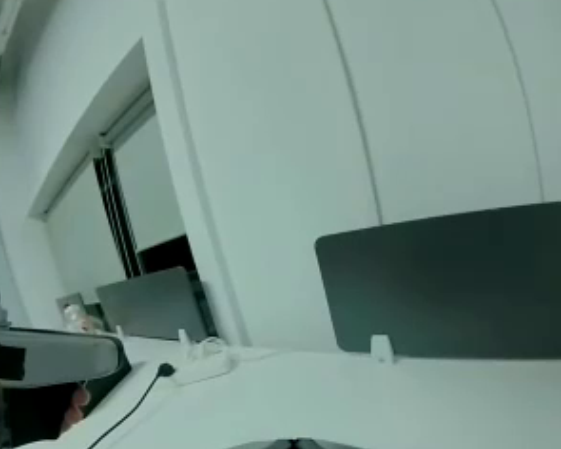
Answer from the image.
(1) the point at 274,411 vs the point at 166,389, which is further away
Solution: The point at 166,389.
(2) From the camera, how far is the point at 457,429 (mm)?
Solution: 262 mm.
(3) Tell me the distance between the camera and the point at 48,139. (in mm)
Solution: 1501 mm.
(4) Quick one: the point at 137,330 or the point at 369,430, which is farther out from the camera?
Solution: The point at 137,330.
(5) Estimate depth: the point at 544,221. (in mm)
Solution: 307 mm.
(6) Estimate the true distance between the point at 274,411 and the point at 48,139. (in mm)
Solution: 1950 mm.
(7) How far would I have to move to get from the point at 544,221 to the point at 166,389 in a straight line (mm)?
Solution: 785 mm.
